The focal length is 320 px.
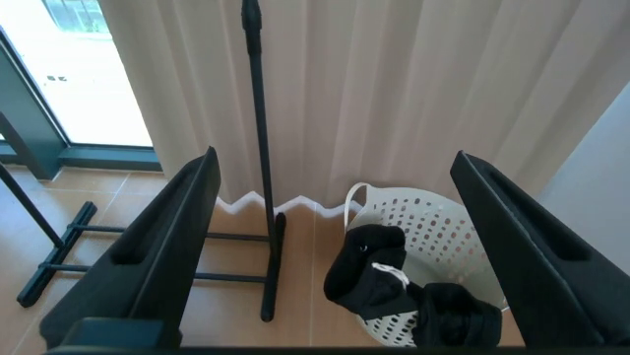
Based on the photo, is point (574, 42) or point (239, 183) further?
point (239, 183)

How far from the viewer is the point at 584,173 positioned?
3.327ft

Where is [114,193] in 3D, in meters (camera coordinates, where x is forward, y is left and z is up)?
(1.326, 0.823, -0.066)

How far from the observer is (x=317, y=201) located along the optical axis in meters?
1.282

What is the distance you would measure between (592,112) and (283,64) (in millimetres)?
939

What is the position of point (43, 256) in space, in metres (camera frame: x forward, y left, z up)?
(1.104, 0.935, -0.275)

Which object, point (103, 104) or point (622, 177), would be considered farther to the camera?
point (103, 104)

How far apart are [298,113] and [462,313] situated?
0.722 meters

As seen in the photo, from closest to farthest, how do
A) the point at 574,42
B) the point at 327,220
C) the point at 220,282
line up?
the point at 574,42 → the point at 220,282 → the point at 327,220

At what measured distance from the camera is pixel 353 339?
938 millimetres

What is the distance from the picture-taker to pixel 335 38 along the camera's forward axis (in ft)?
2.773

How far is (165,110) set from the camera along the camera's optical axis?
101.2 cm

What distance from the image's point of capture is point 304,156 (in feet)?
3.847

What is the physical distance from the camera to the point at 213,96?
3.184 ft

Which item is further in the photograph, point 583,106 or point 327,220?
point 327,220

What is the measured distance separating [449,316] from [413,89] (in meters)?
0.593

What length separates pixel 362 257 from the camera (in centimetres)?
71.6

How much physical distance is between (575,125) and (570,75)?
185 millimetres

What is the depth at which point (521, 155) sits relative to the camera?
108.9 centimetres

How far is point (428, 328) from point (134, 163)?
131.4 centimetres

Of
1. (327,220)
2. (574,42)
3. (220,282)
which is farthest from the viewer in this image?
(327,220)

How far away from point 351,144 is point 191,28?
58.4cm

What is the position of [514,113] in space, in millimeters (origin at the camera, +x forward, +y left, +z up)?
(973, -623, 196)
